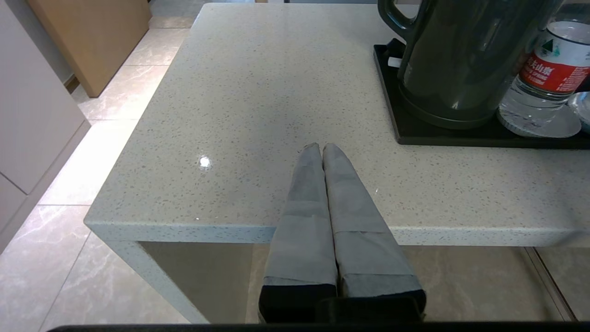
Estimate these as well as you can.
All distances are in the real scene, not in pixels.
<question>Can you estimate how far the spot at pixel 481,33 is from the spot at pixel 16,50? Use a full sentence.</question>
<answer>The spot at pixel 481,33 lies at a distance from the spot at pixel 16,50 of about 1730 millimetres.</answer>
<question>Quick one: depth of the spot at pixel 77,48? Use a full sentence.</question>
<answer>Relative to the camera, the spot at pixel 77,48 sits at a depth of 1646 millimetres.</answer>
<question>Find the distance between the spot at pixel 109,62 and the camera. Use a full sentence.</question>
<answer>The spot at pixel 109,62 appears at a camera distance of 1948 millimetres.</answer>
